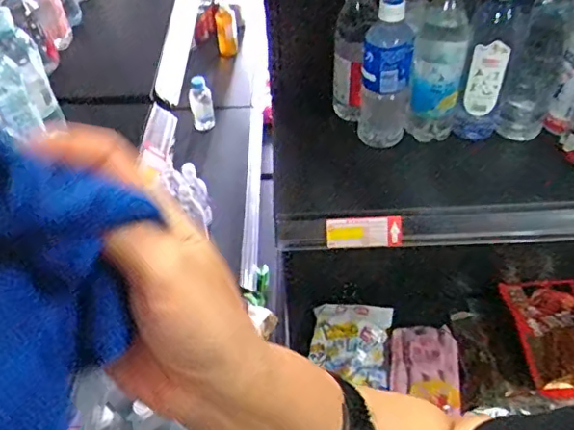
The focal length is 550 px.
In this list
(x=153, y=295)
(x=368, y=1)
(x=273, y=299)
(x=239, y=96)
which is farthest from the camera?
(x=239, y=96)

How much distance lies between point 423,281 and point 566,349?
0.948ft

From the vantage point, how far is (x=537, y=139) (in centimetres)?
74.0

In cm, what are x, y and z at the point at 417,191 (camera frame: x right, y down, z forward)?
(19.3, -3.5, 83.1)

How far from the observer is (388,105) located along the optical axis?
747 mm

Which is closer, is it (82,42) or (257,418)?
(257,418)

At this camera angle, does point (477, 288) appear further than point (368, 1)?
Yes

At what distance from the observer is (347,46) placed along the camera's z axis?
738mm

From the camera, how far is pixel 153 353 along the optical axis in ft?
0.823

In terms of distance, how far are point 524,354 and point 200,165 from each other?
3.193ft

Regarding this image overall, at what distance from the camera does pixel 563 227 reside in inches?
26.53

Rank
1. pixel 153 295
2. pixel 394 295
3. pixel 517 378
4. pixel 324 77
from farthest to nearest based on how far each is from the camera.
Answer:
pixel 394 295 > pixel 517 378 > pixel 324 77 > pixel 153 295

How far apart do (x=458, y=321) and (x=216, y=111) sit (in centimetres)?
91.3

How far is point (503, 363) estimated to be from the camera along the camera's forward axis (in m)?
1.105

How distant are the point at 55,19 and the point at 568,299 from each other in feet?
3.699

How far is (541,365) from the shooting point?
107.8 centimetres

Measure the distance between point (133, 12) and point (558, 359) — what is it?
1134mm

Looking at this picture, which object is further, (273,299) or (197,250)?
(273,299)

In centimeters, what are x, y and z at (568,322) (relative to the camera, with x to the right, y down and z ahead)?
(56.0, 21.4, 113.8)

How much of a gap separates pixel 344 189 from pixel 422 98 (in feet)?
0.714

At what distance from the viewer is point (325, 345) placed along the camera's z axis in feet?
3.767

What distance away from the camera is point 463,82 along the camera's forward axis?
0.709m

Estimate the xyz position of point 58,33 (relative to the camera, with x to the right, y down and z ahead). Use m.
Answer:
(-0.410, -0.326, 0.964)
